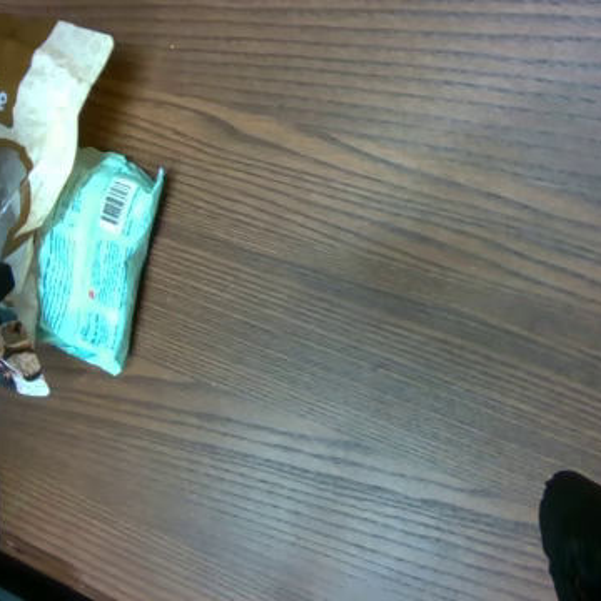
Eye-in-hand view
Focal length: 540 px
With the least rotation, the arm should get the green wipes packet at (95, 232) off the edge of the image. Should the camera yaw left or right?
Right.
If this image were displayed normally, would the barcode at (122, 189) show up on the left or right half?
Left.
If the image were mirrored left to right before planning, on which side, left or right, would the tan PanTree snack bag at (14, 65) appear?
Right.
